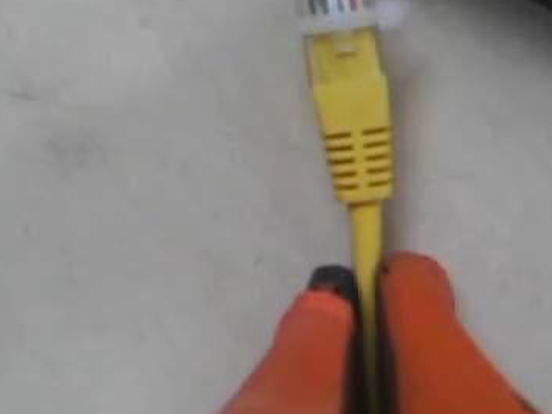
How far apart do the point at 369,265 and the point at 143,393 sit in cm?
5.1

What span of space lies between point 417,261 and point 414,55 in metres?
0.036

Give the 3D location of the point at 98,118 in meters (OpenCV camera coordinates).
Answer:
(-0.030, -0.015, 0.134)

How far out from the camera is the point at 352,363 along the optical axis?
9.4cm

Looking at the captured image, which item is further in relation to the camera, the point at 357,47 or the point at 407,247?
the point at 407,247

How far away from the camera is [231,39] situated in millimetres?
130

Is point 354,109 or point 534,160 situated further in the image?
point 534,160

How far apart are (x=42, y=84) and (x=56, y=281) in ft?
0.110

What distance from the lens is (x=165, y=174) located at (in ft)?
0.442

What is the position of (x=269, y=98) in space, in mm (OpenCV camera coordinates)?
(-1, -19, 132)

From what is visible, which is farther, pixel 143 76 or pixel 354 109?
pixel 143 76

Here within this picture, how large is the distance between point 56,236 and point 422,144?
0.065 metres

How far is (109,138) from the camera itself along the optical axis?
0.134 metres

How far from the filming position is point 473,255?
0.134 meters

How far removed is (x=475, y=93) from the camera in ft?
0.424

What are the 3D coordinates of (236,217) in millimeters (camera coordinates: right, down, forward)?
(-7, 2, 135)

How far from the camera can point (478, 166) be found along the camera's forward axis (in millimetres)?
131

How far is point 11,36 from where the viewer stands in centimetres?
13.3

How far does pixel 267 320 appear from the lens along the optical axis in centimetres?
13.8

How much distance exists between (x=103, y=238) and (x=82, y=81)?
0.089 feet

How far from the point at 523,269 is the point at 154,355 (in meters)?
0.066
